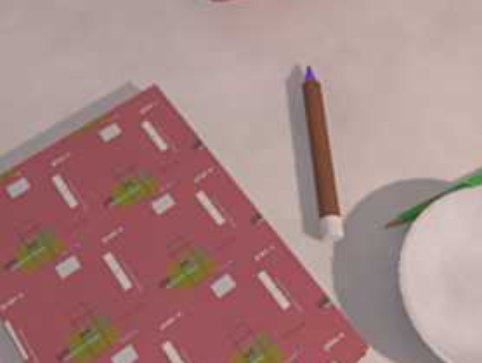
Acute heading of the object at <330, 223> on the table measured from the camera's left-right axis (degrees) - 86°
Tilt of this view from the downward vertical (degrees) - 27°
